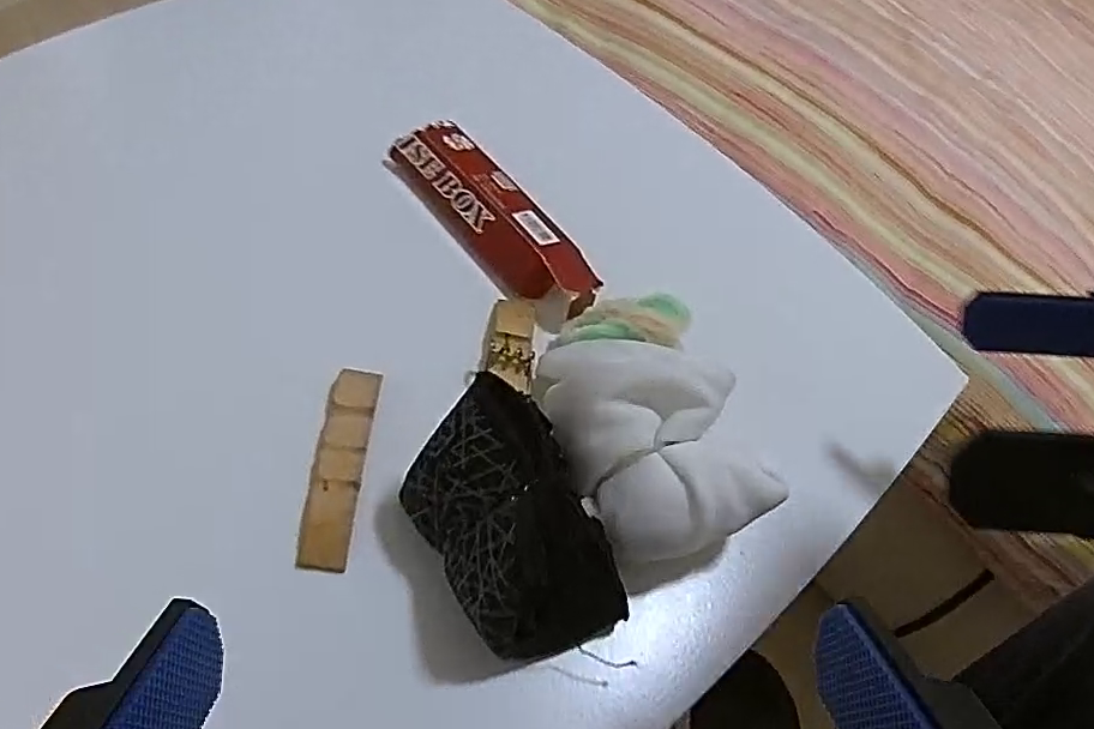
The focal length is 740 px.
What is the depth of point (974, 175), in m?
0.522
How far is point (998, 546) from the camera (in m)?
0.428
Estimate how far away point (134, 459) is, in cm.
17.4
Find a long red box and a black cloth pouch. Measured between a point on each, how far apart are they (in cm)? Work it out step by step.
Long red box: pixel (492, 209), depth ≈ 23.4 cm
Black cloth pouch: pixel (516, 526), depth ≈ 15.2 cm
Offset across the image ≈ 9.0 cm
Depth offset = 23.4 - 15.2 = 8.2 cm
Total distance = √(offset across the image² + depth offset²) = √(9.0² + 8.2²) = 12.2 cm
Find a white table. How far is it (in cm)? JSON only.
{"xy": [90, 269], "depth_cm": 20.5}
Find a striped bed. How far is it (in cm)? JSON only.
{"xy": [870, 17], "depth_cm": 68.4}
